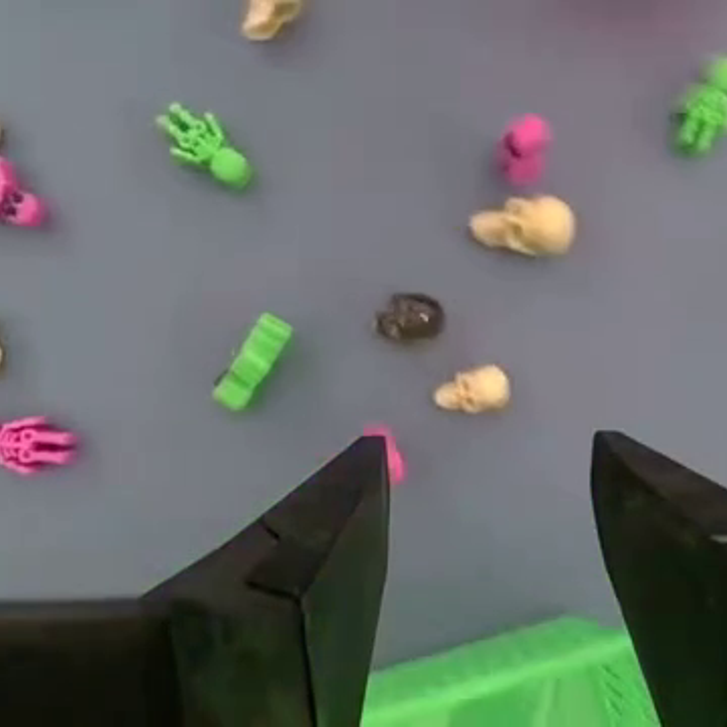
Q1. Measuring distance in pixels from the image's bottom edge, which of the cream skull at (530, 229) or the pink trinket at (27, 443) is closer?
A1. The pink trinket

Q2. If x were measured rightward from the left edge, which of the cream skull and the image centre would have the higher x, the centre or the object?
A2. The object

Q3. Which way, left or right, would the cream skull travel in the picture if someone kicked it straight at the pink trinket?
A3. Left

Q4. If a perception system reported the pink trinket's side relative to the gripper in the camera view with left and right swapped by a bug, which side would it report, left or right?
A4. Right

